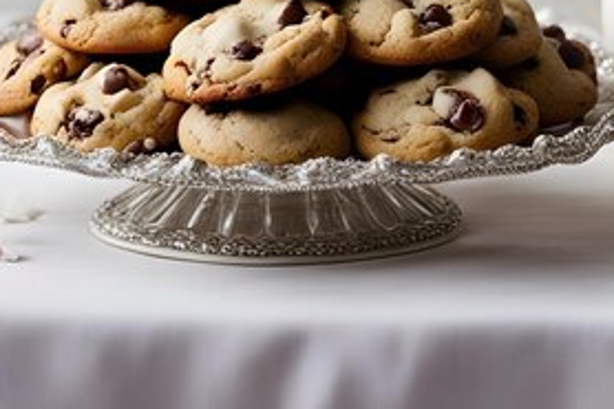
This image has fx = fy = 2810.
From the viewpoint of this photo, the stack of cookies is 1021mm away.
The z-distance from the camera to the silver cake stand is 1069mm.
